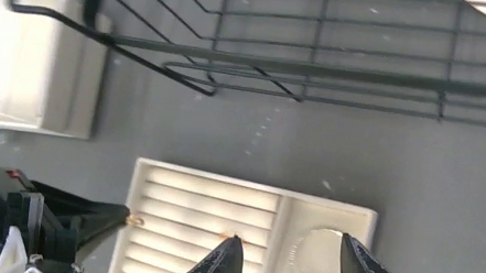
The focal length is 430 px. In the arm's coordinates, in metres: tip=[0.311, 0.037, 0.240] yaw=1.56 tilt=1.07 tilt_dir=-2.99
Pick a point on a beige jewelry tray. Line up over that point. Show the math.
Beige jewelry tray: pixel (190, 208)
Where the gripper would land: (370, 255)
Gap right in the image ≈ -0.165 m
Gap up in the image ≈ 0.042 m
Image right, in the arm's axes = (cos(yaw), sin(yaw)) = (cos(1.56), sin(1.56)) = (0.011, 1.000)
Image up, in the arm's axes = (-sin(yaw), cos(yaw)) = (-1.000, 0.011)
Move = gap right × image right + gap up × image up = -0.165 × (0.011, 1.000) + 0.042 × (-1.000, 0.011) = (-0.044, -0.165) m
Goal = tip + move = (0.311, 0.037) + (-0.044, -0.165) = (0.267, -0.128) m
Length of the move = √((-0.044)² + (-0.165)²) = 0.171 m
Already lined up (within 0.02 m)? 0.171 ≥ 0.02, so no
